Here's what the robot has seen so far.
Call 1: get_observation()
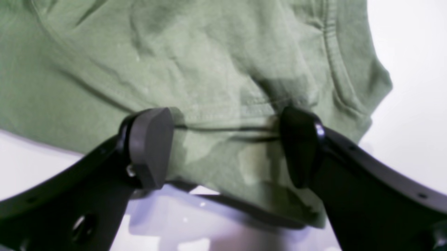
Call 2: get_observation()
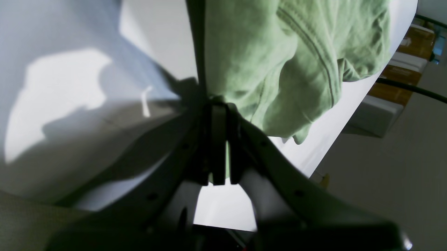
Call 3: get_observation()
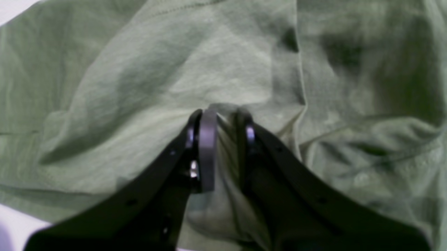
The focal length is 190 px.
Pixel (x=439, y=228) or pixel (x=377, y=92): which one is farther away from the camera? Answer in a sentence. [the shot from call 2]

In terms of distance to the camera, between pixel (x=439, y=228) and pixel (x=377, y=92) the larger belongs to pixel (x=377, y=92).

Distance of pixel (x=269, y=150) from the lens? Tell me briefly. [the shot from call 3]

Pixel (x=269, y=150) lies at roughly 7.8 cm from the camera.

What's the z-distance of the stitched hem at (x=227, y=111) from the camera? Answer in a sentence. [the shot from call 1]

The distance between the lens and the stitched hem at (x=227, y=111) is 10.3 cm.

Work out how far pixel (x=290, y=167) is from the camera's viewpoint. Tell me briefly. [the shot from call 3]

Pixel (x=290, y=167) has a depth from the camera of 6.9 cm.

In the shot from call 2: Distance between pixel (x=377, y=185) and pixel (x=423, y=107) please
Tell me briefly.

The 3D distance between pixel (x=377, y=185) and pixel (x=423, y=107) comes to 90.0 cm.

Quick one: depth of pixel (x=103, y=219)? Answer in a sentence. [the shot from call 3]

Relative to the camera, pixel (x=103, y=219) sits at a depth of 4.9 cm.

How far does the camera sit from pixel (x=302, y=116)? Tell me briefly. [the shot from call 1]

Along the camera's viewing axis, pixel (x=302, y=116) is 8.3 cm out.

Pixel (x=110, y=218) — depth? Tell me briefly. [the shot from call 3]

The depth of pixel (x=110, y=218) is 5.0 cm.

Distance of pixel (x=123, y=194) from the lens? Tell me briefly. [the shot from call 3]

Measured from the camera, pixel (x=123, y=194) is 5.9 cm away.

